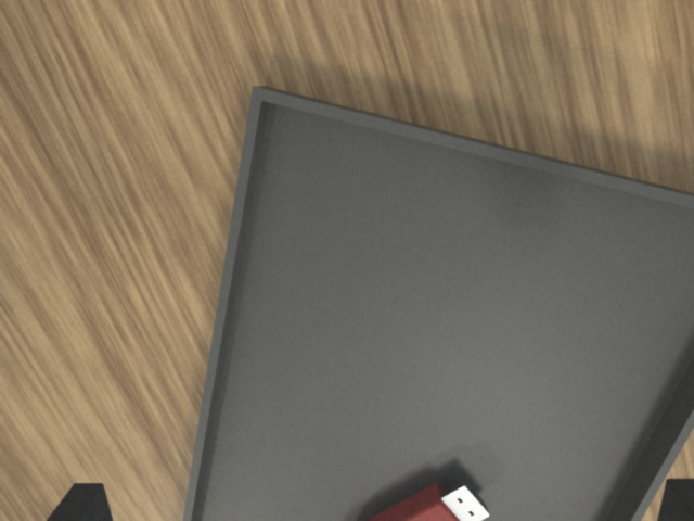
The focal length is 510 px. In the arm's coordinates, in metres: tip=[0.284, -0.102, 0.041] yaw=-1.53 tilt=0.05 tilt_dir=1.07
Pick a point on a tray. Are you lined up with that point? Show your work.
Tray: at (440, 327)
Spot straight below the gripper: (383, 354)
Offset right in the image ≈ 0.017 m
Offset up in the image ≈ 0.009 m
Image right, in the arm's axes = (cos(yaw), sin(yaw)) = (cos(-1.53), sin(-1.53)) = (0.041, -0.999)
Image up, in the arm's axes = (-sin(yaw), cos(yaw)) = (0.999, 0.041)
Move = offset right × image right + offset up × image up = 0.017 × (0.041, -0.999) + 0.009 × (0.999, 0.041) = (0.010, -0.017) m
Target = tip + move = (0.284, -0.102) + (0.010, -0.017) = (0.294, -0.119) m
Distance to move = √(0.010² + (-0.017)²) = 0.01972 m
Lined up (within 0.02 m)? 0.01972 < 0.02, so yes
